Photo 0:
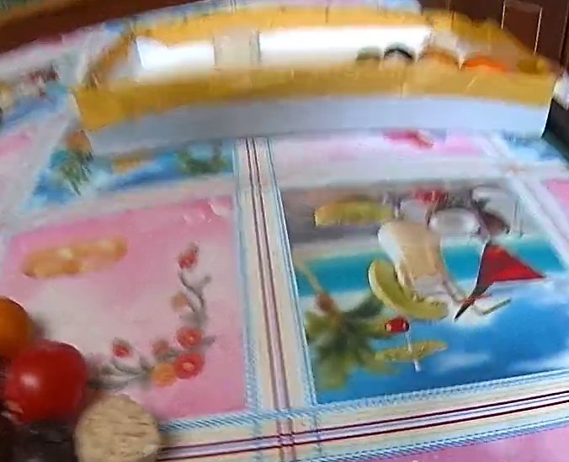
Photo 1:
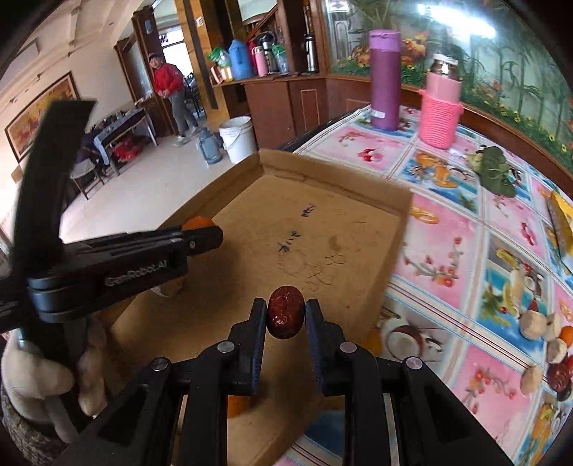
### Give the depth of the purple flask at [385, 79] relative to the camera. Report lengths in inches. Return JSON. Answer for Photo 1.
{"answer_in": 11.3}

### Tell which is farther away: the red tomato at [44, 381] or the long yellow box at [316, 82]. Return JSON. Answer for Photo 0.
{"answer": "long yellow box"}

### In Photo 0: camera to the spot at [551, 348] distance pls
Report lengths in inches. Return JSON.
{"answer_in": 6.9}

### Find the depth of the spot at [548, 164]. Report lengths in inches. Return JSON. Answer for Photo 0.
{"answer_in": 11.1}

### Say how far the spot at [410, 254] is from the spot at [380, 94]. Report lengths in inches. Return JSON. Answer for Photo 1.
{"answer_in": 13.1}

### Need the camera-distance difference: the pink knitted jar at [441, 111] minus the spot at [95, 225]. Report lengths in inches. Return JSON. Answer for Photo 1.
{"answer_in": -59.1}

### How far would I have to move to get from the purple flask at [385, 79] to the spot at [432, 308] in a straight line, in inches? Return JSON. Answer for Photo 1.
{"answer_in": 15.5}

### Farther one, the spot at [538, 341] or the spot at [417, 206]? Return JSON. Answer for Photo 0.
{"answer": "spot at [417, 206]"}

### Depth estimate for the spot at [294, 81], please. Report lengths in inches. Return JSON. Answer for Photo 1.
{"answer_in": 43.1}

